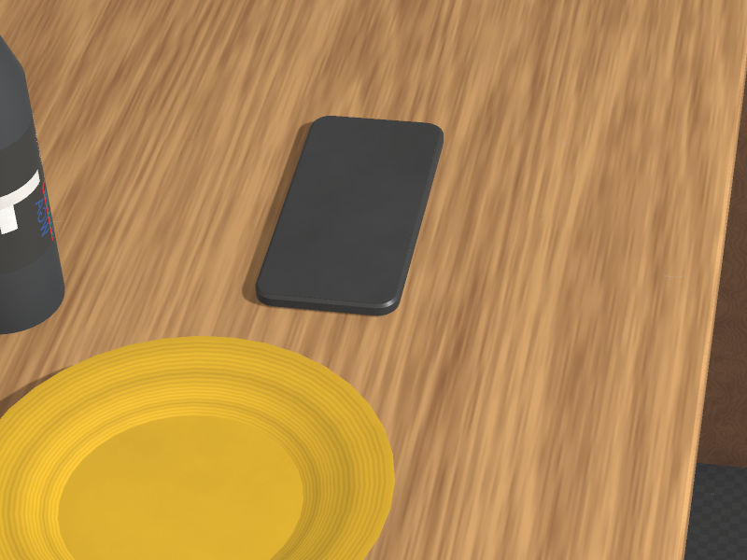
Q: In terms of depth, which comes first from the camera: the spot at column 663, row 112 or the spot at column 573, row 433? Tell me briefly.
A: Going with the spot at column 573, row 433.
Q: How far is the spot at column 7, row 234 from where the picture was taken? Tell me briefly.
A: About 1133 mm from the camera.
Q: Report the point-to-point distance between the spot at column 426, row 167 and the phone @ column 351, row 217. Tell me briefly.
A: ~57 mm
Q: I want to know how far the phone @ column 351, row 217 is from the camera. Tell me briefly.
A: That's 1217 mm.
